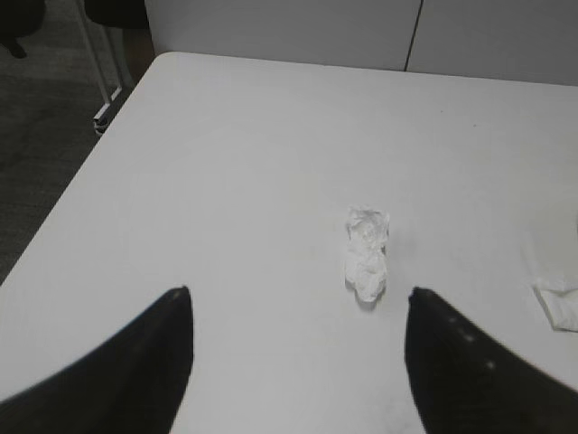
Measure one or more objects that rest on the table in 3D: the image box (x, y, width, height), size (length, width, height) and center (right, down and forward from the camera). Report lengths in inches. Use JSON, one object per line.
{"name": "crumpled white tissue", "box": [345, 207, 44, 96], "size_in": [3.8, 1.6, 1.0], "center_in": [2.9, 1.5, 16.9]}

